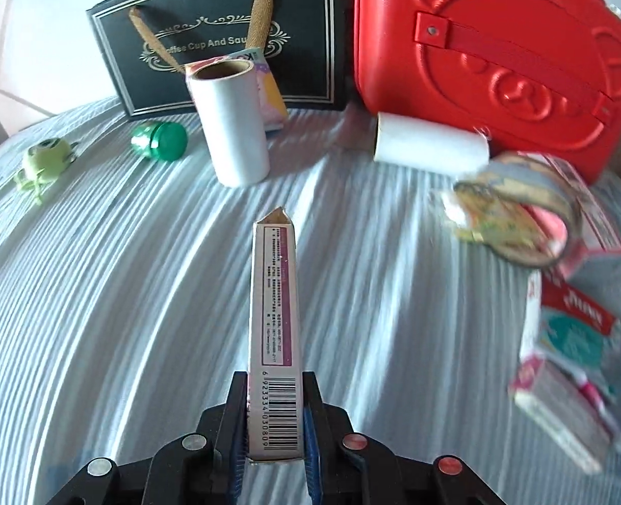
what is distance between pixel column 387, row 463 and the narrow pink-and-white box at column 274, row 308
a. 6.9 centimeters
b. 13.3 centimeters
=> a.
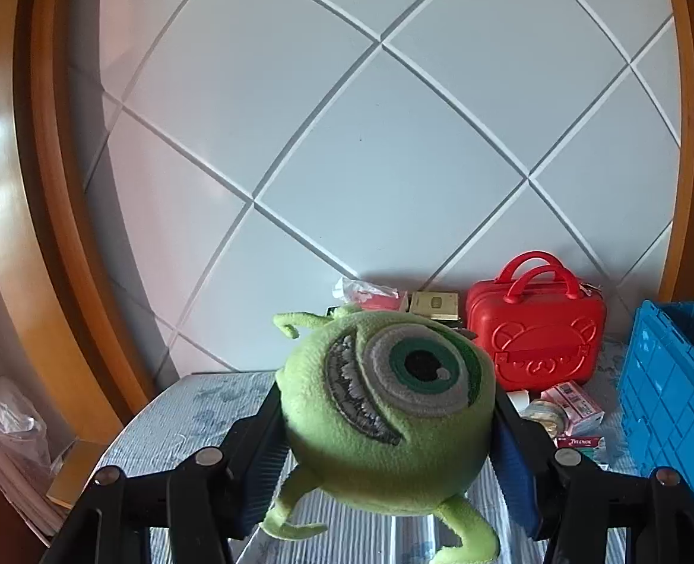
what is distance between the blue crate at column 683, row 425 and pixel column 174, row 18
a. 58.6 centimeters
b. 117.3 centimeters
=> b.
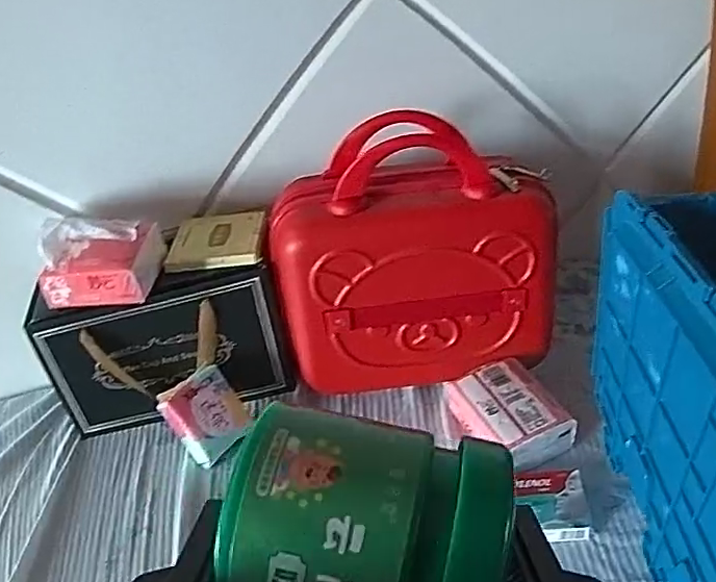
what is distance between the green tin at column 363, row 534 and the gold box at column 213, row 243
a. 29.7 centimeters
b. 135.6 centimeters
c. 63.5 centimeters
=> c.
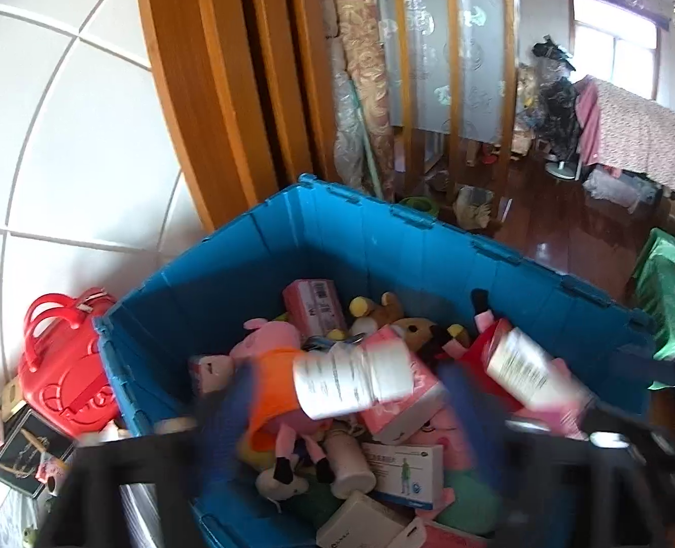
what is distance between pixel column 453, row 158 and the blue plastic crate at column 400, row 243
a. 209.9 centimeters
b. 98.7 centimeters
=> b.
